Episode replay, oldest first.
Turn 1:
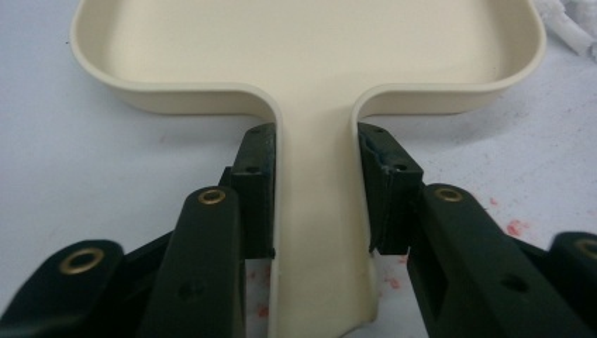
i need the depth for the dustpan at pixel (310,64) 116 mm or so.
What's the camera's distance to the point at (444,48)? 119 mm or so.
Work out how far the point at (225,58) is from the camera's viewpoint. Maybe 117 mm.
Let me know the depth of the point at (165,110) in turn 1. Estimated at 114 mm.
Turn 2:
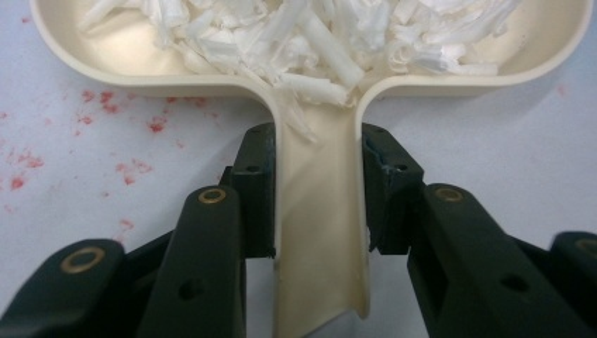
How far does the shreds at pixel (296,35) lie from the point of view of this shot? Roughly 95 mm.
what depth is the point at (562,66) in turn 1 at It's 130 mm away.
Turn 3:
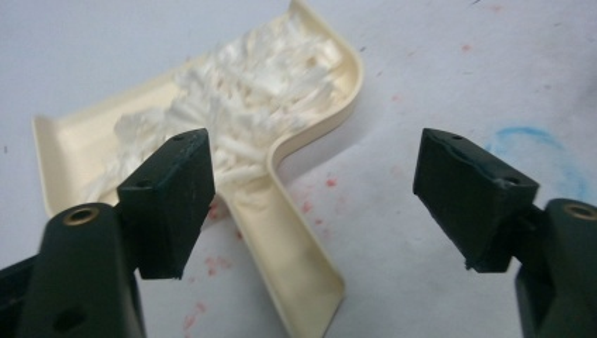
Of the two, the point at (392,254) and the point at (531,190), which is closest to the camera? The closer one is the point at (531,190).
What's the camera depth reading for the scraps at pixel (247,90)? Close to 156 mm.
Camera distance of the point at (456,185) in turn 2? Looks like 108 mm.
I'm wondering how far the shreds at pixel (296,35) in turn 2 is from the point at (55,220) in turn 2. The distance is about 105 mm.
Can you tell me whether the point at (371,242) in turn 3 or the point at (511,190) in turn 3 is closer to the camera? The closer one is the point at (511,190) in turn 3.
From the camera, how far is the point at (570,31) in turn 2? Looks like 93 mm.
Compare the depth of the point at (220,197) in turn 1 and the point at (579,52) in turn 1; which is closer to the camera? The nearer one is the point at (220,197) in turn 1.
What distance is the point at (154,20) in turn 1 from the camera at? The depth is 123 mm.
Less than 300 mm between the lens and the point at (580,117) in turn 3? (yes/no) yes
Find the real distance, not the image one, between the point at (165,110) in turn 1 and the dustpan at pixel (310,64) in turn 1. Approximately 57 mm.
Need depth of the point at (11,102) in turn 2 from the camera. The camera is 111 mm from the point at (11,102) in turn 2.
